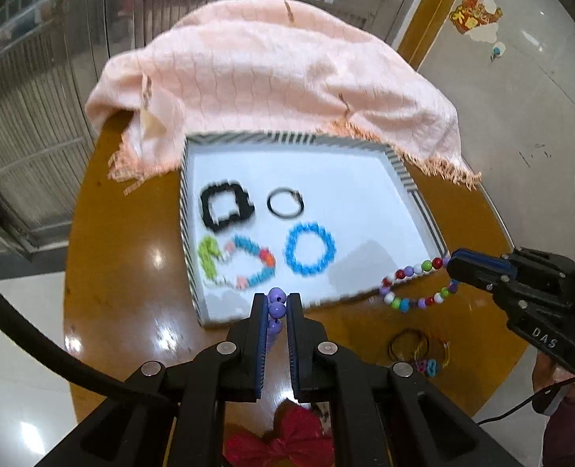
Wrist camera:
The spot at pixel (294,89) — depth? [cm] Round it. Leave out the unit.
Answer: 33
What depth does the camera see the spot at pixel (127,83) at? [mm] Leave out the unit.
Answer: 221
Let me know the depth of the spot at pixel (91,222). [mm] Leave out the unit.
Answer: 223
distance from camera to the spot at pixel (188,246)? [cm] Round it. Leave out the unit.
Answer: 22
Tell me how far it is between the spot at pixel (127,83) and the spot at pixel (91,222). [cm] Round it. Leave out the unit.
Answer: 18
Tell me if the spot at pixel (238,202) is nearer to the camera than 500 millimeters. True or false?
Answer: True.
